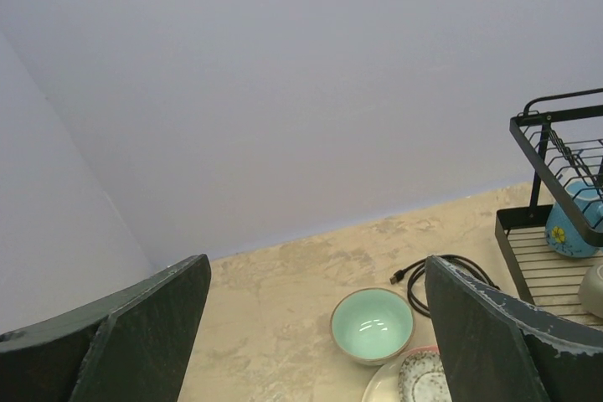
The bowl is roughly 11.2 cm across.
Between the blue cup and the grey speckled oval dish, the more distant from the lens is the blue cup.
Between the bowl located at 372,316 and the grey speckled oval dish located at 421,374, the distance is 10.6 cm.
